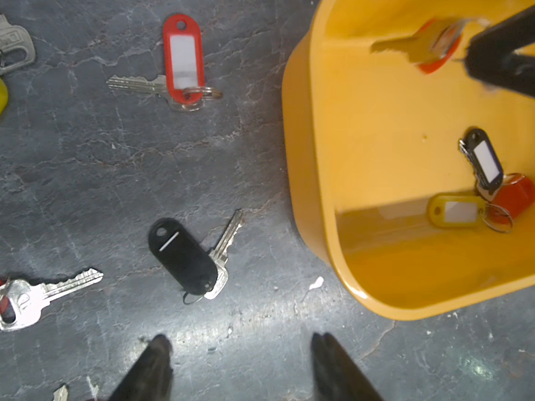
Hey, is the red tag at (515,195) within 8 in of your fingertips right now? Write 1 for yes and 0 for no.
0
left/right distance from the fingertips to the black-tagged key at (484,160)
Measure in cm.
right: 18.7 cm
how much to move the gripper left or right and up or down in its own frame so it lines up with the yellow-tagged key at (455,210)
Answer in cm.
right: 16.0 cm, down: 4.0 cm
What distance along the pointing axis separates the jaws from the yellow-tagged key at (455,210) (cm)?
approx. 13.2 cm
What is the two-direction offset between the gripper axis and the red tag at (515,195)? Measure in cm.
right: 21.9 cm, down: 3.8 cm
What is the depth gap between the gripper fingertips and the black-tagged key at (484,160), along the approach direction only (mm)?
approx. 153 mm
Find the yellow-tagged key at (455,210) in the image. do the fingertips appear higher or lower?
lower
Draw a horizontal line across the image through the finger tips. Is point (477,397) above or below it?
below
